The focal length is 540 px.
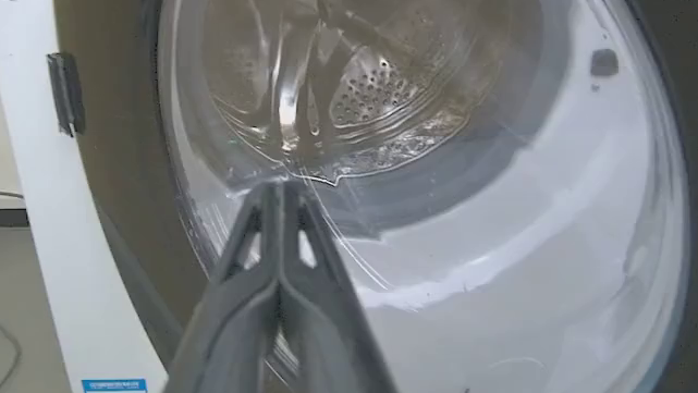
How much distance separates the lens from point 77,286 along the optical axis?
1.620 ft

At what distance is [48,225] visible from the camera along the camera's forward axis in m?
0.456

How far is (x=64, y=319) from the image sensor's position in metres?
0.513

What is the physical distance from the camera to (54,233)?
1.513ft

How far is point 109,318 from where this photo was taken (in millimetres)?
518

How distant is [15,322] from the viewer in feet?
2.657

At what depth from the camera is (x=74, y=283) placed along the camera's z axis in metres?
0.492
